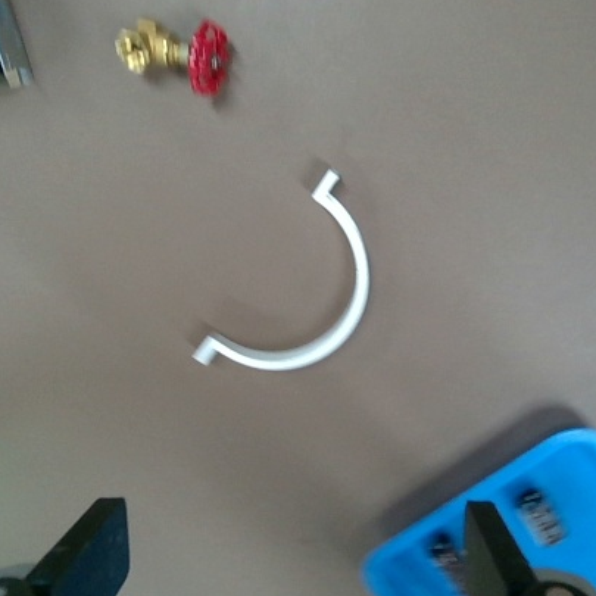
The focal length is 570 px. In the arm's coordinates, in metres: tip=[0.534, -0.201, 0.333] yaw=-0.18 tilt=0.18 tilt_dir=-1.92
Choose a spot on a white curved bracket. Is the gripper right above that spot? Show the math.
White curved bracket: pixel (308, 353)
Where the gripper would land: (331, 282)
Error right in the picture ≈ -0.021 m
Error up in the picture ≈ -0.058 m
Picture right, in the arm's axes = (cos(yaw), sin(yaw)) = (cos(-0.18), sin(-0.18)) = (0.984, -0.179)
Picture up, in the arm's axes = (-sin(yaw), cos(yaw)) = (0.179, 0.984)
Move = error right * picture right + error up * picture up = -0.021 * (0.984, -0.179) + (-0.058) * (0.179, 0.984) = (-0.031, -0.053) m
Target = tip + move = (0.534, -0.201) + (-0.031, -0.053) = (0.503, -0.254) m
Length of the move = sqrt((-0.031)^2 + (-0.053)^2) = 0.061 m
Lined up (within 0.02 m)? 0.061 >= 0.02, so no
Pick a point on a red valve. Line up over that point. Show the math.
Red valve: pixel (211, 58)
Where the gripper would land: (331, 282)
Error right in the picture ≈ -0.085 m
Error up in the picture ≈ 0.176 m
Picture right, in the arm's axes = (cos(yaw), sin(yaw)) = (cos(-0.18), sin(-0.18)) = (0.984, -0.179)
Picture up, in the arm's axes = (-sin(yaw), cos(yaw)) = (0.179, 0.984)
Move = error right * picture right + error up * picture up = -0.085 * (0.984, -0.179) + 0.176 * (0.179, 0.984) = (-0.052, 0.188) m
Target = tip + move = (0.534, -0.201) + (-0.052, 0.188) = (0.482, -0.013) m
Length of the move = sqrt((-0.052)^2 + 0.188^2) = 0.195 m
Lined up before moving (within 0.02 m)? 0.195 >= 0.02, so no
